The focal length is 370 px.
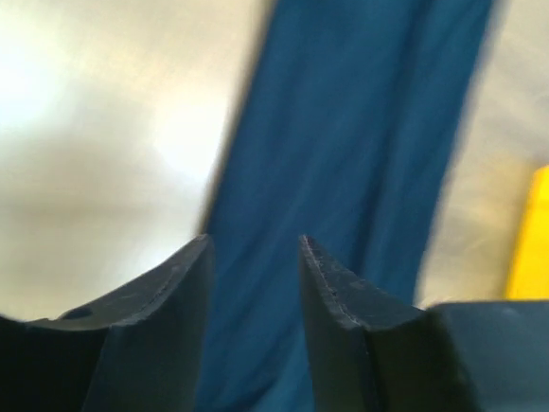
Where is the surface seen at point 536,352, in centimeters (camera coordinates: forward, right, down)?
(3.2, 2.2, 1.3)

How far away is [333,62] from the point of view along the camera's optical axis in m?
0.251

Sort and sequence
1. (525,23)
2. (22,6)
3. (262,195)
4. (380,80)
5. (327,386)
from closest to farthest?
(327,386) < (22,6) < (262,195) < (380,80) < (525,23)

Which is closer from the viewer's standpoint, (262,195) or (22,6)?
(22,6)

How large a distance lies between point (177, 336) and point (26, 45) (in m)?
0.162

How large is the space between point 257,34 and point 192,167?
92 millimetres

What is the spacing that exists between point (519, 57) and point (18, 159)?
45.4 cm

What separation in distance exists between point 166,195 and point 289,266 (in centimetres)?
9.8

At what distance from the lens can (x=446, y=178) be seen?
0.351 m

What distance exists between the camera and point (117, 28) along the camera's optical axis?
0.616 ft

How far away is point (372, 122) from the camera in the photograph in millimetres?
281

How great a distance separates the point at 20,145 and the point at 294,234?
0.167 m

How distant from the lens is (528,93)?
0.407m

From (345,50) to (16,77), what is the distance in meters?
0.196

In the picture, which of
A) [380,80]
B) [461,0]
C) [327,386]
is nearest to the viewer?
[327,386]

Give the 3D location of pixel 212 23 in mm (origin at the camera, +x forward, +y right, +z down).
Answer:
(212, -36, -106)

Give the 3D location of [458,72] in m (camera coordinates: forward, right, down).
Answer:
(0.326, 0.163, -0.118)

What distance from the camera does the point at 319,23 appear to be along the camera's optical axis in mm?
239

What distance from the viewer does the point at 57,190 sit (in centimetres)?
18.6

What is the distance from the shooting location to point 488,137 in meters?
0.379

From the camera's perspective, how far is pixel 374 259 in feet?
0.982

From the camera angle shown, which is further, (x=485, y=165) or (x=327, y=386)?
(x=485, y=165)
